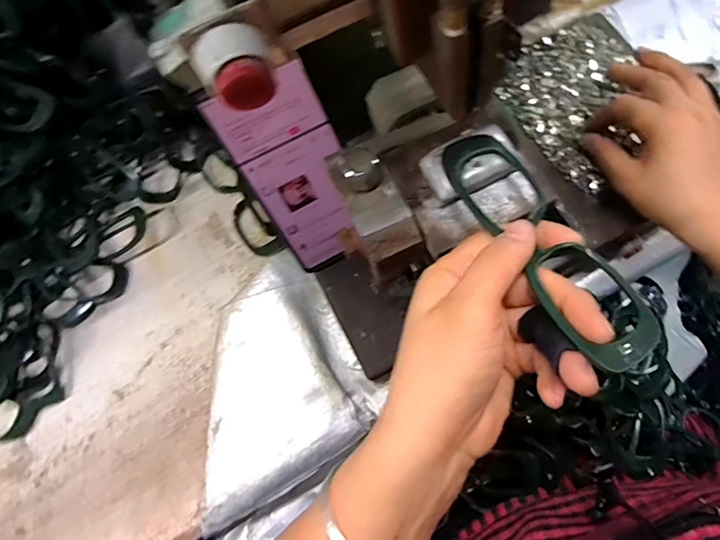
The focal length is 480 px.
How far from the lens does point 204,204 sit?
533 millimetres

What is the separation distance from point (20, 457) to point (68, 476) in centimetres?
5.1

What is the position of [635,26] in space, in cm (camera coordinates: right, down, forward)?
(34.7, -30.7, 54.7)

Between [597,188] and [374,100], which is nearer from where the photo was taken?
[374,100]

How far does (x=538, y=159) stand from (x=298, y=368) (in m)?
0.286

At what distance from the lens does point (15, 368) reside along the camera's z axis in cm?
50.8

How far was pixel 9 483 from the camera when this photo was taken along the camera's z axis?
1.607 ft

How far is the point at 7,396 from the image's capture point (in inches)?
19.36

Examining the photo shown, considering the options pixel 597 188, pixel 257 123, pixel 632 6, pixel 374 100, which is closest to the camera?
pixel 374 100

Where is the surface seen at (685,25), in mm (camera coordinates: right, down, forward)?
(417, -313, 547)

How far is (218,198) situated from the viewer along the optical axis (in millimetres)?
529

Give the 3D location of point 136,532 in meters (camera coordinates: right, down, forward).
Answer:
(-0.187, 0.224, 0.452)

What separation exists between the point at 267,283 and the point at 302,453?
15.6 cm

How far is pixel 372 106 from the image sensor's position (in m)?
0.318

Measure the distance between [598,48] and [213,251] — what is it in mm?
434

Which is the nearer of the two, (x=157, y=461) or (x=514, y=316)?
(x=514, y=316)

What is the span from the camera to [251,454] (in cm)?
43.6

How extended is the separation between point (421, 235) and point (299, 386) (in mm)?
231

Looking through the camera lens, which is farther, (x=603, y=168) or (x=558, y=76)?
(x=558, y=76)

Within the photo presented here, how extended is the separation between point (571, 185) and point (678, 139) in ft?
0.305

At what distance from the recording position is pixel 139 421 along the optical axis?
481 millimetres

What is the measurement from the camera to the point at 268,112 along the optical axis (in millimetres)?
346

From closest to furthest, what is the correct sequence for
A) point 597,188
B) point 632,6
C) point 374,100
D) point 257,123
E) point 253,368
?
point 374,100
point 257,123
point 597,188
point 253,368
point 632,6
